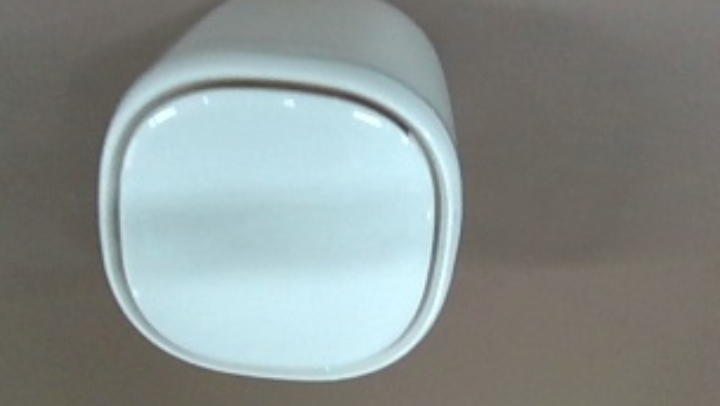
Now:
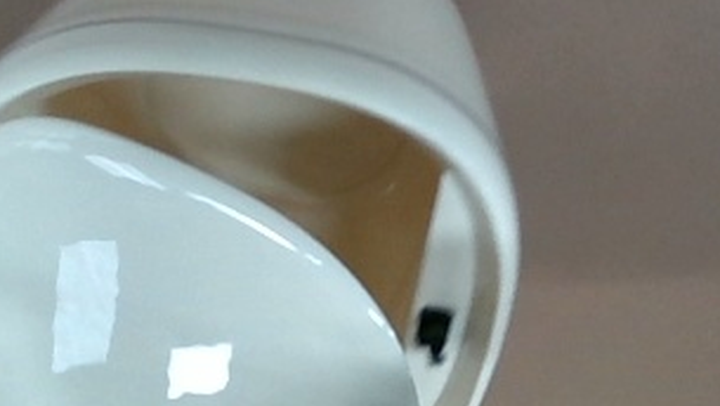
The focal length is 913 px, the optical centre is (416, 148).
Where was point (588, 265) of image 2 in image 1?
[537, 266]
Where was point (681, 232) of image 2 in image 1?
[605, 242]
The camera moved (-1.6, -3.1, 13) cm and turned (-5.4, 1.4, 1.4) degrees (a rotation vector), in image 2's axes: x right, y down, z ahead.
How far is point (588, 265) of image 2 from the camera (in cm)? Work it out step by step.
In image 1: (537, 266)
Lens distortion: small
Corrected for the turn = (537, 266) rotated by (5.4, -1.4, -1.4) degrees = (515, 176)
Shift in y = 176 - 265 = -89 px
Pixels from centre = 176 - 148 = 28 px
Depth = (focal length · move down - pixels from centre · move ahead) / shift = (913 · (-3.1) - 28 · 13) / (-89) = (-2830.3 - 364) / (-89) = -3194.3 / (-89) = 35.9 cm
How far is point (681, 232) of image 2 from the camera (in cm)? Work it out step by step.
In image 1: (605, 242)
Lens distortion: small
Corrected for the turn = (605, 242) rotated by (5.4, -1.4, -1.4) degrees = (582, 151)
Shift in x = 582 - 681 = -99 px
Pixels from centre = 582 - 416 = 166 px
Depth = (focal length · move right - pixels from centre · move ahead) / shift = (913 · (-1.6) - 166 · 13) / (-99) = (-1460.8 - 2158) / (-99) = -3618.8 / (-99) = 36.6 cm
